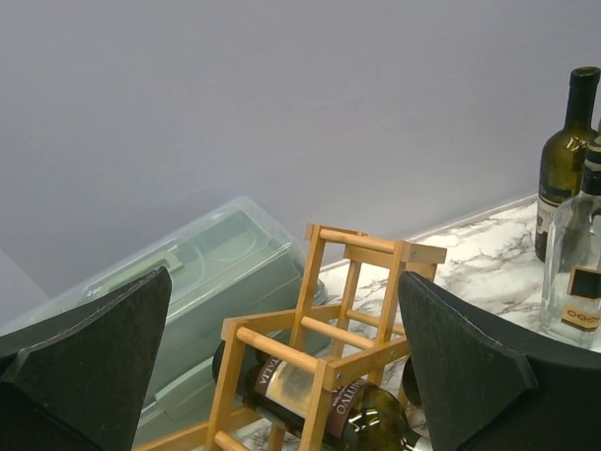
Input: In terms of distance to the camera, which is greater: pixel (171, 101) or pixel (441, 158)?
Output: I think pixel (441, 158).
Input: Let me know how far beyond pixel (49, 411) pixel (290, 289) sits along the viewing direction.
Output: Roughly 452 mm farther from the camera.
Input: Pixel (108, 70) to pixel (66, 340), how far?
Output: Estimated: 539 mm.
Input: Estimate depth: pixel (108, 70).
Output: Somewhere near 522 mm.
Input: What's the camera depth reading for pixel (66, 340)?
Output: Its depth is about 84 mm.
